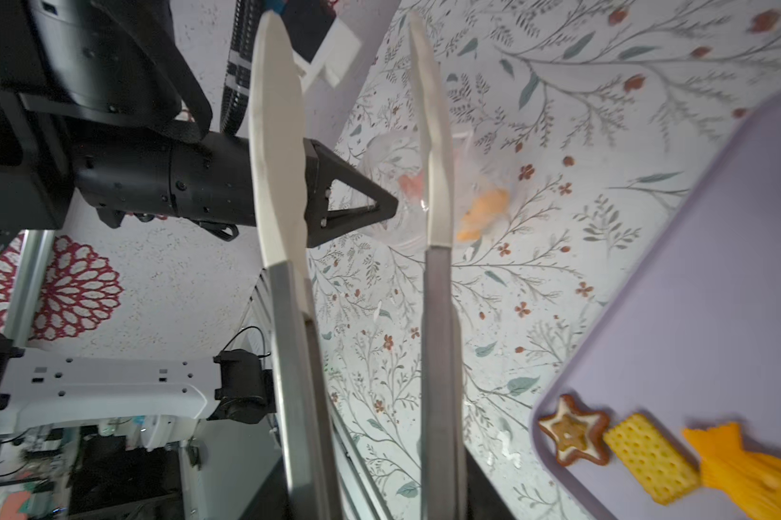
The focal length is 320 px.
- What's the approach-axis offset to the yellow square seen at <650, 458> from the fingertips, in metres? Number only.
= 0.084
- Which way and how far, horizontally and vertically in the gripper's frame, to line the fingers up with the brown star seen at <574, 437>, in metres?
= right: 0.151; down: 0.124
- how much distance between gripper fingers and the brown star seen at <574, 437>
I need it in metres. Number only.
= 0.224
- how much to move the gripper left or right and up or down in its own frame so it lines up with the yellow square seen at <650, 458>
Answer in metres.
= right: 0.188; down: 0.113
